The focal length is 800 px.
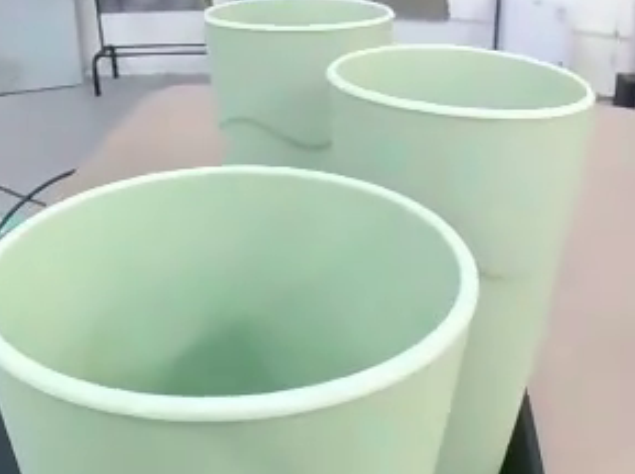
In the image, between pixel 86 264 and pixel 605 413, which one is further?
pixel 605 413

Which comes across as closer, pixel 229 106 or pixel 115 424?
pixel 115 424

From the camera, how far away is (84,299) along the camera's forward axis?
0.527ft

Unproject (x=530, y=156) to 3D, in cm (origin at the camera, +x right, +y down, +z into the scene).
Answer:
(6.1, -2.4, 22.2)

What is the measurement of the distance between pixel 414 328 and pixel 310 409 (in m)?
0.060

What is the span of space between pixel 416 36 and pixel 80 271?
3.973 meters

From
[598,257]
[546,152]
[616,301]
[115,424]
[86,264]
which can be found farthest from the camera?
[598,257]

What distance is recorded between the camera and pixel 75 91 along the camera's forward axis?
3975 mm

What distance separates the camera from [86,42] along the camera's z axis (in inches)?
154.82

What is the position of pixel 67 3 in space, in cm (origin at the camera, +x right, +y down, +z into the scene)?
(-121.5, -122.1, 380.8)

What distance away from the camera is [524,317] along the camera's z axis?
0.257 metres

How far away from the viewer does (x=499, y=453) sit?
297 mm

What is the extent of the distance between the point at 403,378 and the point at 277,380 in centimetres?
8.9

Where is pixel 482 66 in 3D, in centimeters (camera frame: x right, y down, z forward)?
(6.2, -6.3, 28.8)

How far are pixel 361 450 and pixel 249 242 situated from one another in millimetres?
77

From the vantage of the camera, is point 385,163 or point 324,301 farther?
point 385,163

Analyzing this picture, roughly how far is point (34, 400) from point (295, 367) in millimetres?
90

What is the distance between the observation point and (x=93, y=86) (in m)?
3.993

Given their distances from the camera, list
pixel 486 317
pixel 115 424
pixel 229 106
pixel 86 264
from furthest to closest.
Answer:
pixel 229 106 → pixel 486 317 → pixel 86 264 → pixel 115 424

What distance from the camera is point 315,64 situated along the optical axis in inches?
12.83

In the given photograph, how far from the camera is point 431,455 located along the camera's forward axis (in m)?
0.131

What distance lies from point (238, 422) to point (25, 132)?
3.594 metres

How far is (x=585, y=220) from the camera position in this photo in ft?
1.805
